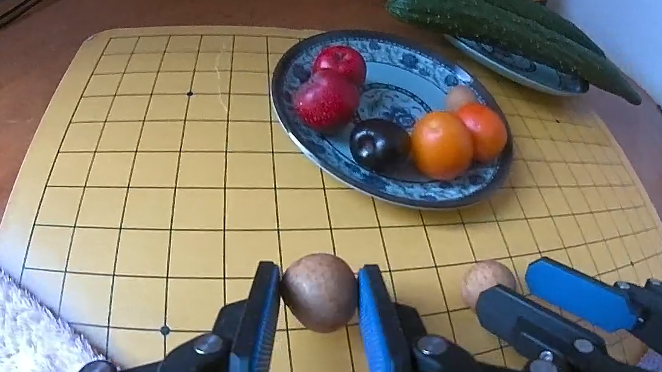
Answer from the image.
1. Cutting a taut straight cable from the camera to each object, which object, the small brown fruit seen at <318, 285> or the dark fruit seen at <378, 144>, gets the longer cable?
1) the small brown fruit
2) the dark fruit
2) the dark fruit
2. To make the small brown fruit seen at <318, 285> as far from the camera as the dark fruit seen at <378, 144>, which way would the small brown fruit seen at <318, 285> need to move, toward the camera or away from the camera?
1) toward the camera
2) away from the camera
2) away from the camera
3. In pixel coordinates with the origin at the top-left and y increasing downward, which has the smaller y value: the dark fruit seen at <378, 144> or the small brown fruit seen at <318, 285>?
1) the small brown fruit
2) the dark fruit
2) the dark fruit
